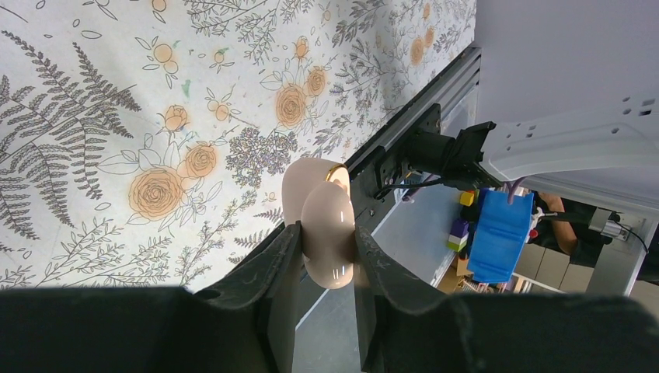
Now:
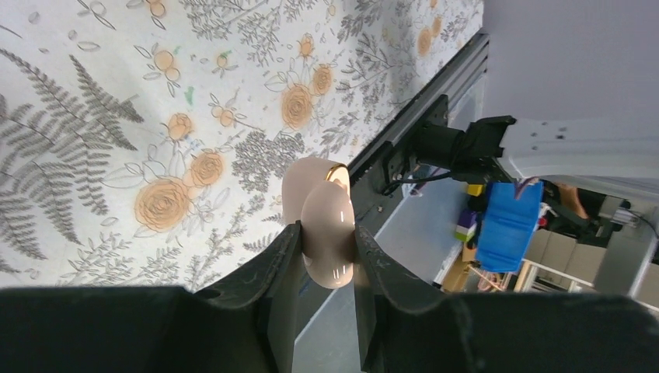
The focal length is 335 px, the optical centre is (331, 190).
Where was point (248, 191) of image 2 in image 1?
[241, 186]
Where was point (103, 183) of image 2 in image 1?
[99, 168]
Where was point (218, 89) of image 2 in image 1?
[215, 84]
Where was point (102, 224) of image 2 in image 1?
[96, 209]
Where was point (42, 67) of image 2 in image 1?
[46, 52]
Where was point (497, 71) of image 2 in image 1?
[490, 83]
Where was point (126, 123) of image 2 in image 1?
[124, 111]
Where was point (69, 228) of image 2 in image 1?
[63, 210]
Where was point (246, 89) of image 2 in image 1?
[242, 86]
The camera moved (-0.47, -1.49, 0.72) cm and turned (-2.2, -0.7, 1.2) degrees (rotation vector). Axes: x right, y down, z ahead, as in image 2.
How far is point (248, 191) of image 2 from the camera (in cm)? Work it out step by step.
Match in image 1: (241, 186)
Lens distortion: small
With the camera's turn undone = (241, 186) rotated by (2.2, 0.7, -1.2) degrees = (245, 175)
Parallax in y = 175 - 191 = -16 px
Pixels from centre = 175 - 190 = -15 px
Depth = (focal length * move down - pixels from centre * move ahead) / parallax = (335 * (-1.49) - (-15) * 0.72) / (-16) = (-499.15 - (-10.8)) / (-16) = -488.35 / (-16) = 30.5 cm
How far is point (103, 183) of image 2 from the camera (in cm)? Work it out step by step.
Match in image 1: (99, 168)
Lens distortion: small
With the camera's turn undone = (99, 168) rotated by (2.2, 0.7, -1.2) degrees = (104, 160)
Parallax in y = 160 - 183 = -23 px
Pixels from centre = 160 - 190 = -30 px
Depth = (focal length * move down - pixels from centre * move ahead) / parallax = (335 * (-1.49) - (-30) * 0.72) / (-23) = (-499.15 - (-21.6)) / (-23) = -477.55 / (-23) = 20.8 cm
